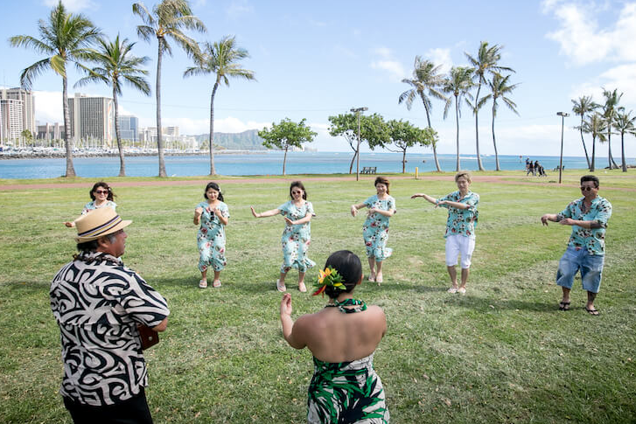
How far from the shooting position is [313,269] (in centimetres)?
834

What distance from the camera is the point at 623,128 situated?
6843 cm

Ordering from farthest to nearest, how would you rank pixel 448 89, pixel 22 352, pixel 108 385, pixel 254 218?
1. pixel 448 89
2. pixel 254 218
3. pixel 22 352
4. pixel 108 385

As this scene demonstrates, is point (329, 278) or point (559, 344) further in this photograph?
point (559, 344)

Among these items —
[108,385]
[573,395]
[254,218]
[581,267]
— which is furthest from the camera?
[254,218]

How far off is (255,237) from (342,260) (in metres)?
9.03

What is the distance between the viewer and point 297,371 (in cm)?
446

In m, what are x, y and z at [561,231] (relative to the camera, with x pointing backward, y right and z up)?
(-12.23, 7.86, -0.59)

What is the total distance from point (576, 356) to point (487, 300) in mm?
1825

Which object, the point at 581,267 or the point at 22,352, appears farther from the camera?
the point at 581,267

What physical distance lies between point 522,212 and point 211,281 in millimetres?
13758

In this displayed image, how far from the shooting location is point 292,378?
4335 millimetres

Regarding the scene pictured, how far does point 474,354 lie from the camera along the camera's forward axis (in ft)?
15.8

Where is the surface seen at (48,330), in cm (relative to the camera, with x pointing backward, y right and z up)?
(-544, -366, -159)

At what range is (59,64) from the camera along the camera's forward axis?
2896 centimetres

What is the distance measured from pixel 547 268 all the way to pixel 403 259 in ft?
10.1

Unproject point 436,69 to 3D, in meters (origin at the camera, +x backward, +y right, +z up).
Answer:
(-46.00, 14.81, 17.93)

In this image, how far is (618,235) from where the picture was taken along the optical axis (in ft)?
37.3

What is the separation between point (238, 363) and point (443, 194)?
66.6 ft

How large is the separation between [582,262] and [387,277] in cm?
329

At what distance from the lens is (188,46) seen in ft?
110

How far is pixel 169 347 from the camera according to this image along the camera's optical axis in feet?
16.3

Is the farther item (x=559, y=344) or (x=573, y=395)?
(x=559, y=344)
